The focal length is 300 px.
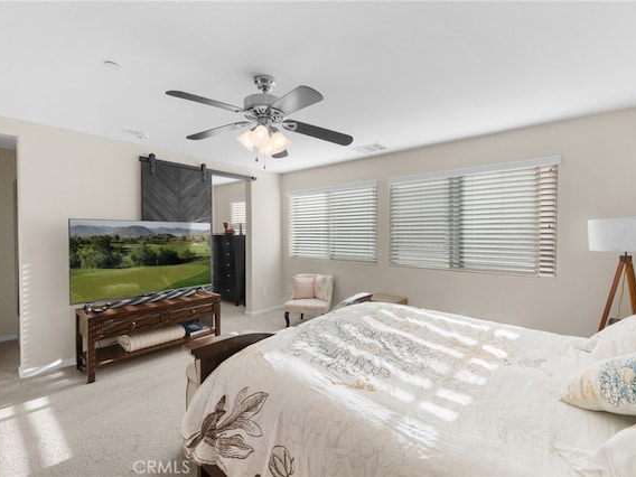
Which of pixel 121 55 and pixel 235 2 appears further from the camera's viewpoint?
pixel 121 55

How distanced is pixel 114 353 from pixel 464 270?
13.0 feet

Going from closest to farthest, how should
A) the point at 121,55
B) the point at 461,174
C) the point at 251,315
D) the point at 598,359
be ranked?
the point at 598,359
the point at 121,55
the point at 461,174
the point at 251,315

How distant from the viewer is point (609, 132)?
106 inches

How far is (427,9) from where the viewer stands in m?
1.48

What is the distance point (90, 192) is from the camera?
3446 millimetres

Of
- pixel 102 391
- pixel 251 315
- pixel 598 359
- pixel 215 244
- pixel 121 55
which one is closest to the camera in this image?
pixel 598 359

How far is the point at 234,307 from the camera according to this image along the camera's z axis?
224 inches

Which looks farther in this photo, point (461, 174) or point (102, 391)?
point (461, 174)

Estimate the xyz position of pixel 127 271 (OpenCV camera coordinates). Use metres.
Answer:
(-2.09, 0.37, 3.40)

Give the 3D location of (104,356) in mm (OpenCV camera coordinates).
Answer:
(-2132, 1186, 3107)

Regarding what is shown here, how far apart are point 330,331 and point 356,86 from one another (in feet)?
5.89

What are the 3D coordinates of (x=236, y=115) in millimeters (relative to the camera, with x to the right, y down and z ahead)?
(-746, -1132, 2823)

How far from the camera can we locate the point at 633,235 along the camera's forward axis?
2181 millimetres

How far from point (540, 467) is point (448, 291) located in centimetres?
298

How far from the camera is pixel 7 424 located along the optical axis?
7.46 feet

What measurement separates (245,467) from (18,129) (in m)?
3.67

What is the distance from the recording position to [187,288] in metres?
3.91

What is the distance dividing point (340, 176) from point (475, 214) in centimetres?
205

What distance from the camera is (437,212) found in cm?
380

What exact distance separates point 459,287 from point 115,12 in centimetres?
382

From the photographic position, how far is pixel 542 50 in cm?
178

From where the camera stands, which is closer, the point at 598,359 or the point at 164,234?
the point at 598,359
